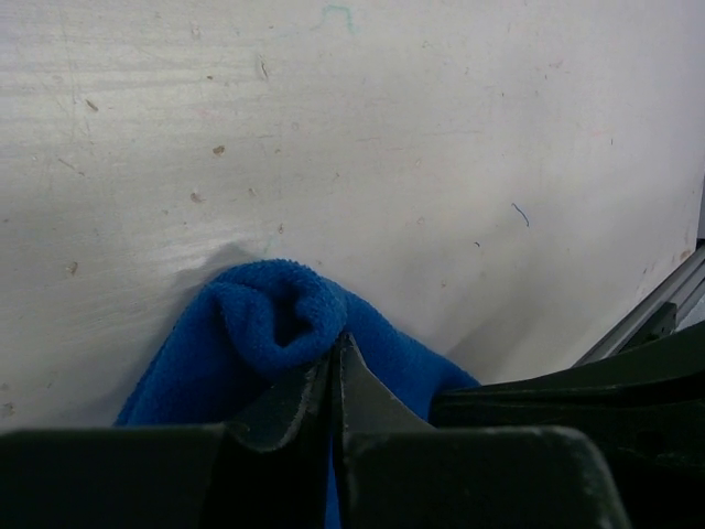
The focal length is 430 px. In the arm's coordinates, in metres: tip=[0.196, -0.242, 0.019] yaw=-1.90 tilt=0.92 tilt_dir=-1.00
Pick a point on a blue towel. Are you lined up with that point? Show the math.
Blue towel: pixel (266, 319)
Going straight down, the gripper lands at: (313, 329)
Error right in the picture: about -0.032 m
Error up in the picture: about 0.016 m
Picture right, in the arm's axes = (cos(yaw), sin(yaw)) = (cos(-1.90), sin(-1.90)) = (-0.323, -0.946)
Picture up, in the arm's axes = (-sin(yaw), cos(yaw)) = (0.946, -0.323)
Move = error right * picture right + error up * picture up = -0.032 * (-0.323, -0.946) + 0.016 * (0.946, -0.323) = (0.025, 0.025) m
Goal = tip + move = (0.196, -0.242) + (0.025, 0.025) = (0.221, -0.217) m
Distance to move = sqrt(0.025^2 + 0.025^2) = 0.035 m
Lined up (within 0.02 m)? 0.035 >= 0.02, so no
